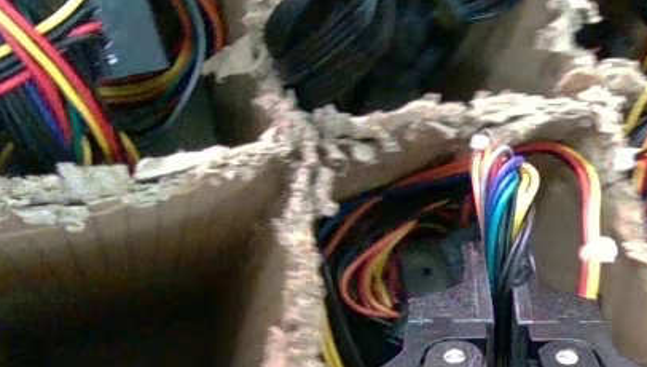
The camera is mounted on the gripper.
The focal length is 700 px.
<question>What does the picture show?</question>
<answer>A cardboard container with rough-edged dividers, some of its compartments filled with colourful and black cables, and a dark gripper at the lower right.</answer>
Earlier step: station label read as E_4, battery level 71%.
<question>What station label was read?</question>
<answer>The station label was read as E_4.</answer>
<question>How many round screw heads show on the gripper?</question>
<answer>Two screw heads</answer>
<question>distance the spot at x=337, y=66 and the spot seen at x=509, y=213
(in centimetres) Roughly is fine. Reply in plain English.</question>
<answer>As the crow flies, the spot at x=337, y=66 to the spot seen at x=509, y=213 is 6 centimeters.</answer>
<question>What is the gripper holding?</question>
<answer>A bundle of multicoloured wires</answer>
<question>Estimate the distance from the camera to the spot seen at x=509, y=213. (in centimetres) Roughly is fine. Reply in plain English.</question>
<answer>The depth at the spot seen at x=509, y=213 is 15 centimeters.</answer>
